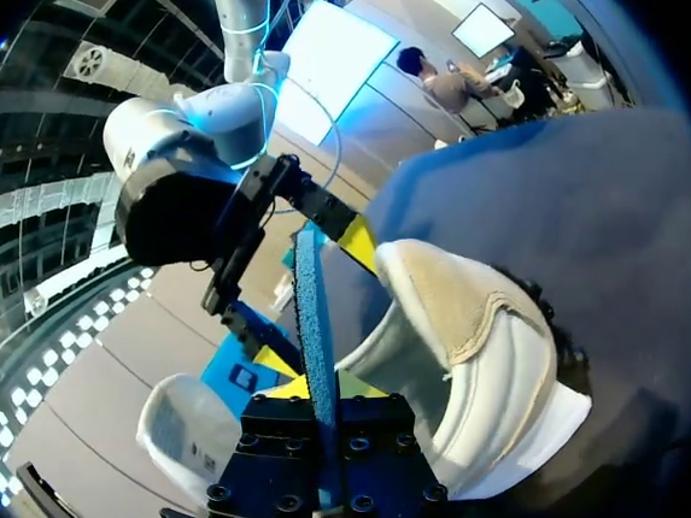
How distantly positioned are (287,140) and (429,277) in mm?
2249

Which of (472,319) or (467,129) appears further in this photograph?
(467,129)

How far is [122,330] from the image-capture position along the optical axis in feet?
4.96

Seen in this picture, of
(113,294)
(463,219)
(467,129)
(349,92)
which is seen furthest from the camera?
(113,294)

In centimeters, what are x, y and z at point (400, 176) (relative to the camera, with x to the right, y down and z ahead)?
(17.7, -26.2, 76.6)

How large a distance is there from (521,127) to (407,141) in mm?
1751

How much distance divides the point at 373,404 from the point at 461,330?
4.3 centimetres

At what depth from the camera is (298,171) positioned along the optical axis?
15.3 cm

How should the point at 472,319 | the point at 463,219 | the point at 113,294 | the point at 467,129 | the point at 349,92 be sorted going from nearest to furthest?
the point at 472,319, the point at 463,219, the point at 349,92, the point at 467,129, the point at 113,294

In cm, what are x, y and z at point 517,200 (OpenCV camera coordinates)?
(18.0, -6.3, 21.7)

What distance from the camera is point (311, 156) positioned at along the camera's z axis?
204.5cm

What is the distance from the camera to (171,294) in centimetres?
210.9

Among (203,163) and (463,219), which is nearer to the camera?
(203,163)

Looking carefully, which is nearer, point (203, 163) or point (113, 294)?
point (203, 163)

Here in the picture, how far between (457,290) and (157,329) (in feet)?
8.42

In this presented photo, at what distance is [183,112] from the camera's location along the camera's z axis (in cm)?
21.6

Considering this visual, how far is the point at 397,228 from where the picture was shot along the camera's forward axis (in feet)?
1.62

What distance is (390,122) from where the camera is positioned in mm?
1786

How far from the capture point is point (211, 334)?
2165 mm

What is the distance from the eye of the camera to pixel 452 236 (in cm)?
29.5

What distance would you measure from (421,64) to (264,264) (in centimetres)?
228.7

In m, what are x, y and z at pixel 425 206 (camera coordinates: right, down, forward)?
(0.144, -0.095, 0.438)

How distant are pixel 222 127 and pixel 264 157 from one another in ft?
0.54
